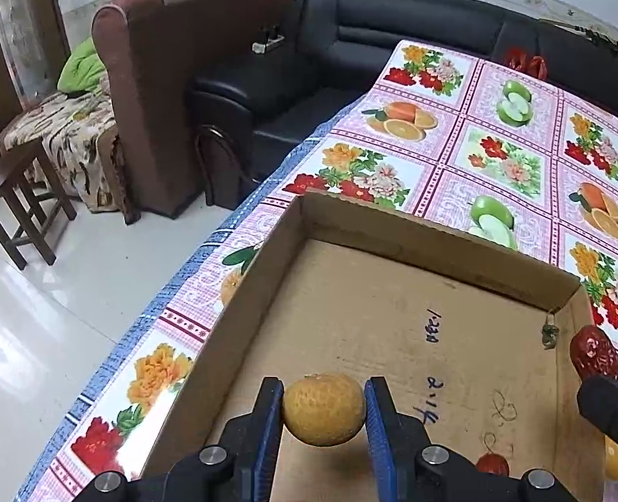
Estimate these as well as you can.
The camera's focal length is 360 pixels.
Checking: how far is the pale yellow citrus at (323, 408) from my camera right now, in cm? 10.4 cm
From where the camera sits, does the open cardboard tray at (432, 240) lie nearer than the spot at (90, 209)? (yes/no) yes
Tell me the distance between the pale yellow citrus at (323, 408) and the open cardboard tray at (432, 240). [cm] 14.5 cm
